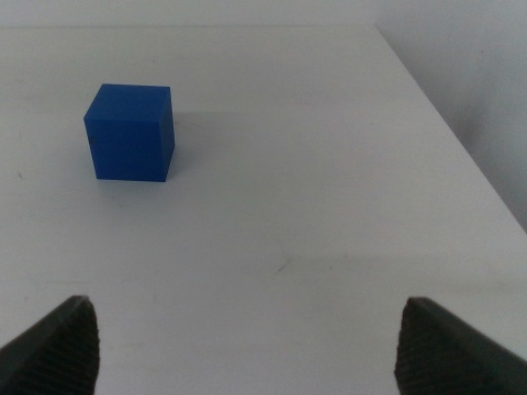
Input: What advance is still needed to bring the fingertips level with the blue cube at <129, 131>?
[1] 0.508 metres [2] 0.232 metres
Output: [2] 0.232 metres
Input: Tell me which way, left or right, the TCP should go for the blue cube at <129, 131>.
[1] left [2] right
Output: [1] left
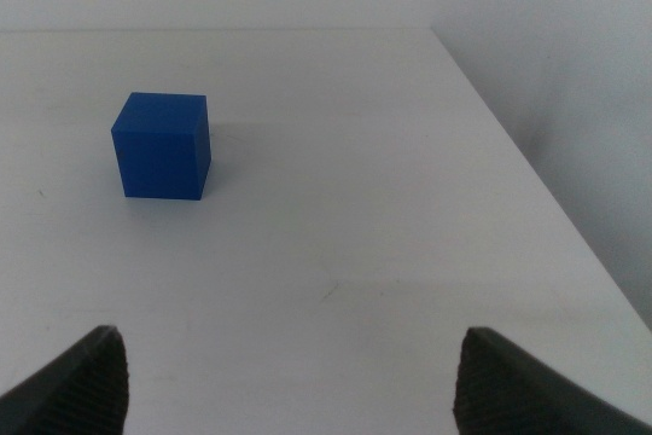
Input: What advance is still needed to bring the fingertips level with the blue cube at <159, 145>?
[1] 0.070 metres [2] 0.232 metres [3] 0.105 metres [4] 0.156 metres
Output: [2] 0.232 metres
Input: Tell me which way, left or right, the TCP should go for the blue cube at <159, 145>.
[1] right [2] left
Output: [2] left
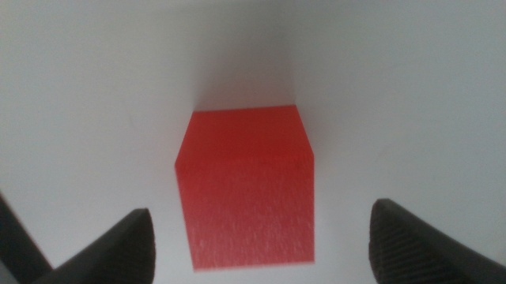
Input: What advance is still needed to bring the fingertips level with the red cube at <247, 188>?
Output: 0.009 metres
